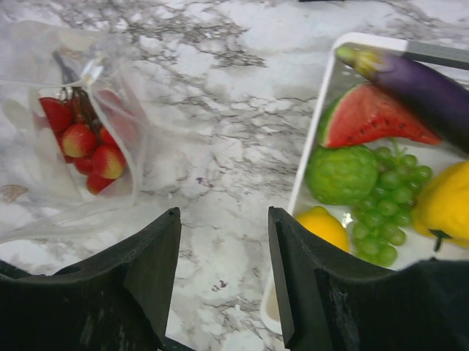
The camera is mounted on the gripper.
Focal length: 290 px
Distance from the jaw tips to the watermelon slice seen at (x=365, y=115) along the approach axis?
About 15.2 centimetres
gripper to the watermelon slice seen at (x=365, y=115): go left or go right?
Right
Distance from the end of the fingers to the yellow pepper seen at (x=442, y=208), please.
About 23.1 centimetres
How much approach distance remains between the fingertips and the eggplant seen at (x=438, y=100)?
About 14.2 centimetres
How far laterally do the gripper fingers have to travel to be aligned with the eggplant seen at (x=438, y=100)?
Right 19.4 centimetres
